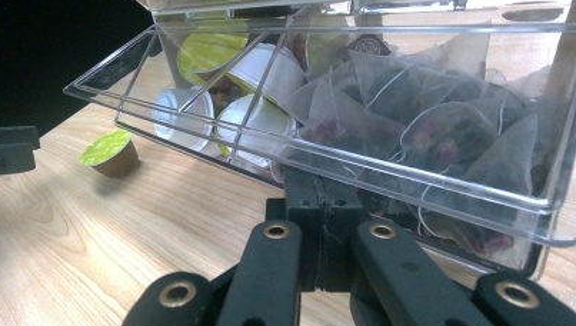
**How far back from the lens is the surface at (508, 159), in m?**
0.111 m

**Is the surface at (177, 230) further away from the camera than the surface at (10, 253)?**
no

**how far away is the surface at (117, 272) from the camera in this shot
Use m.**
0.230 m

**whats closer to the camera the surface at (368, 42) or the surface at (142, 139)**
the surface at (368, 42)

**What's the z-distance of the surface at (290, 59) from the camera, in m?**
0.191 m

